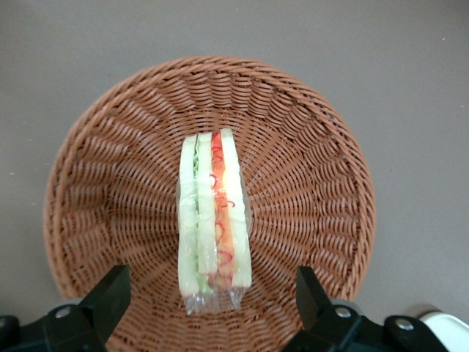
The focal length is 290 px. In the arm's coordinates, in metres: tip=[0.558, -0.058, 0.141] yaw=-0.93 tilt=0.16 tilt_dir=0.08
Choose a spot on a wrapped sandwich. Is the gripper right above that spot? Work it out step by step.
Wrapped sandwich: at (213, 220)
Going straight down, the gripper lands at: (214, 257)
Offset right in the picture ≈ 0.000 m
Offset up in the picture ≈ 0.023 m
Picture right, in the arm's axes = (cos(yaw), sin(yaw)) = (cos(-0.93), sin(-0.93)) = (0.598, -0.802)
Picture up, in the arm's axes = (-sin(yaw), cos(yaw)) = (0.802, 0.598)
Move = offset right × picture right + offset up × picture up = 0.000 × (0.598, -0.802) + 0.023 × (0.802, 0.598) = (0.018, 0.014) m
Goal = tip + move = (0.558, -0.058) + (0.018, 0.014) = (0.576, -0.044) m
Distance to move = √(0.018² + 0.014²) = 0.023 m
Lined up (within 0.02 m)? 0.023 ≥ 0.02, so no
